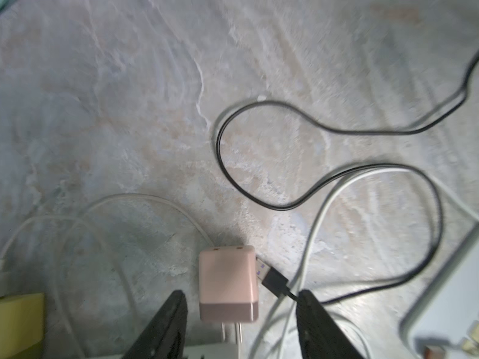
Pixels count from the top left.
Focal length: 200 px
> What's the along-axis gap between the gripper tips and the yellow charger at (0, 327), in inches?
0.8in
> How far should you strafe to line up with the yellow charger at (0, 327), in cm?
left 16.1cm
